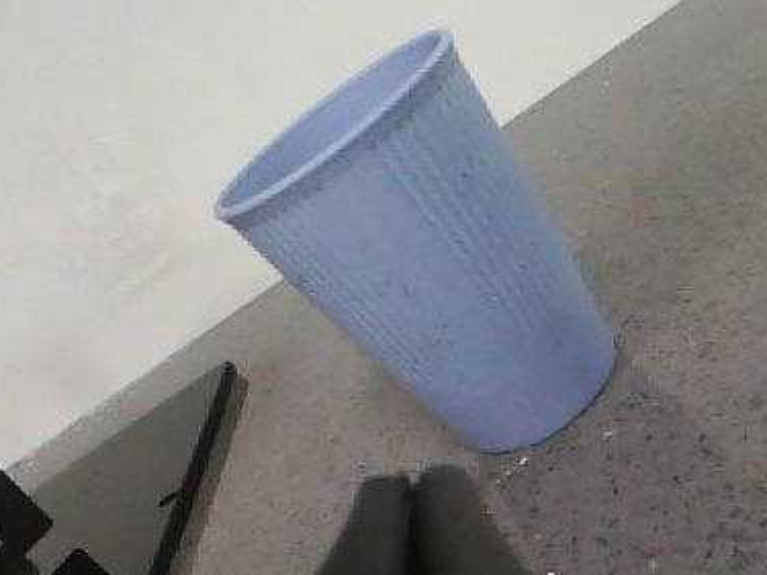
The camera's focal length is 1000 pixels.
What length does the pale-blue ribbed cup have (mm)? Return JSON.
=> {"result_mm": 128}
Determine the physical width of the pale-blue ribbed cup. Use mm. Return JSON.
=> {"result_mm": 65}
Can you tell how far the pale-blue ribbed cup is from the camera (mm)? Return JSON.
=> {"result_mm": 251}
